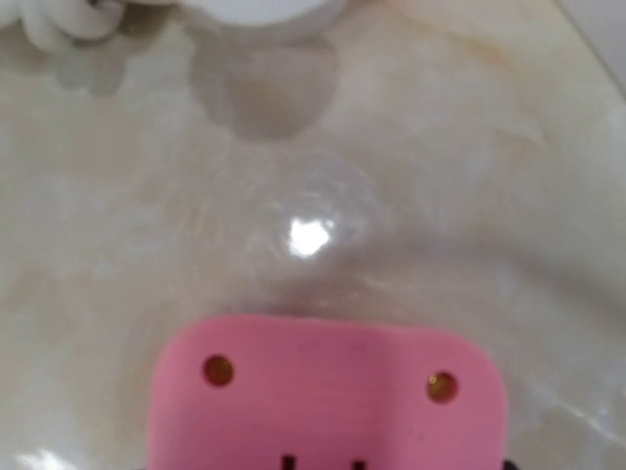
Along the camera's viewing axis, the spot at pixel column 381, row 386 is 3.2 inches out.
Along the camera's viewing axis, the spot at pixel column 436, row 202 is 4.3 inches out.
Of the pair the spot at pixel column 349, row 418 and the spot at pixel column 190, row 59, the one farther out is the spot at pixel column 190, row 59.
The photo places the spot at pixel column 521, row 447 at a depth of 3.9 inches.
